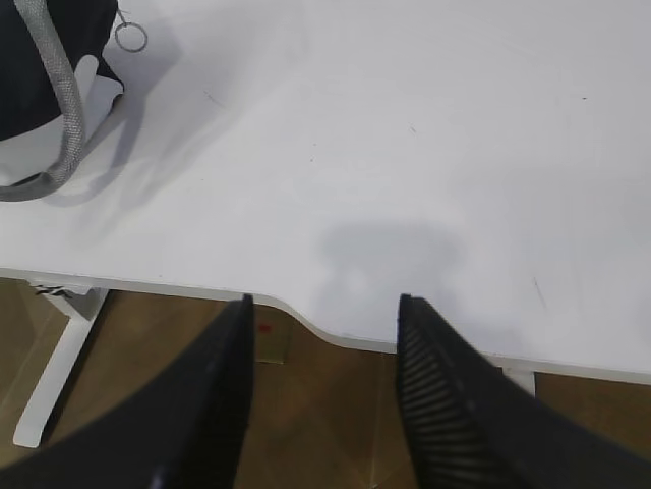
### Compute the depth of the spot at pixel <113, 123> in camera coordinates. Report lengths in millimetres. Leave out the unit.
486

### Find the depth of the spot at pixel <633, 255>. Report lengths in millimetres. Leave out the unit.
349

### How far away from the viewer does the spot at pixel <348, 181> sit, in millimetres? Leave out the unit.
415

